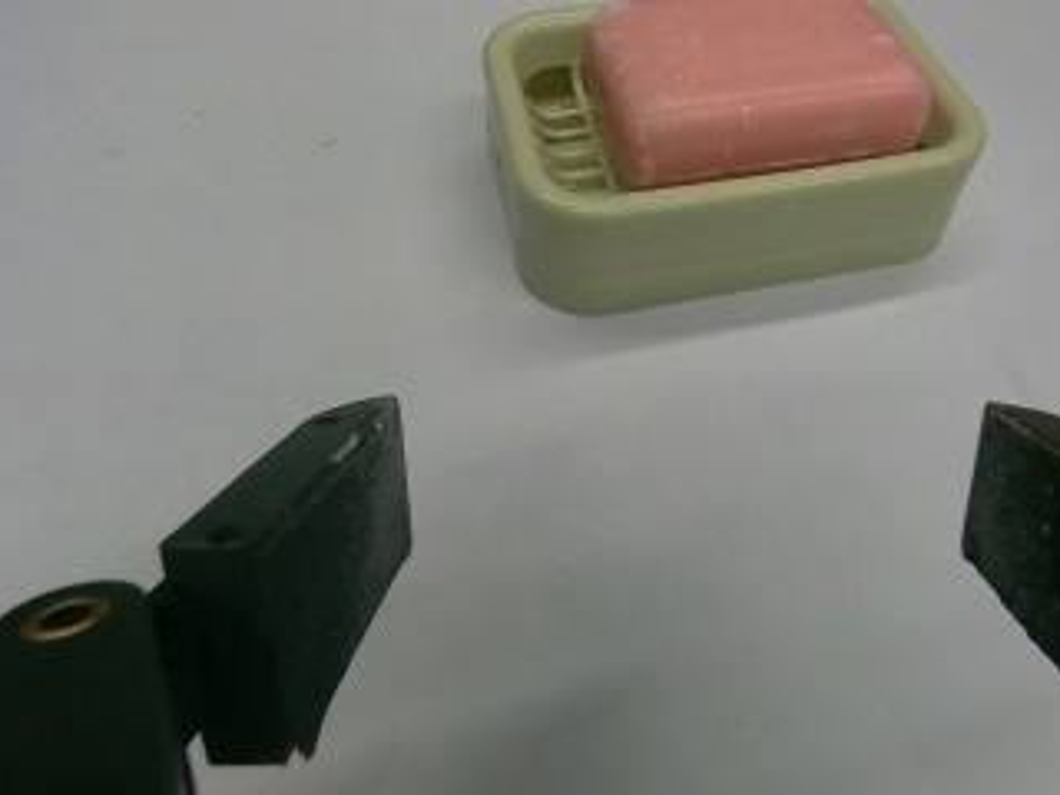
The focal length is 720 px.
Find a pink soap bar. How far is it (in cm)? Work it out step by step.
Position in the image: (746, 87)
Edges: (597, 100), (910, 60)
Size in the image = sqrt((910 - 597)**2 + (100 - 60)**2) = 316 px
True size ~ 7.6 cm
Distance from the camera = focal length * true size / size in the image = 720 * 7.6 / 316 = 17.3 cm
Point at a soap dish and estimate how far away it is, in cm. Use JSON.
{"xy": [617, 250], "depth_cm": 16.9}
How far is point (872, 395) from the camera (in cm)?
17.5
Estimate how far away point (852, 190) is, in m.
0.172
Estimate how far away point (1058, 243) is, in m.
0.205
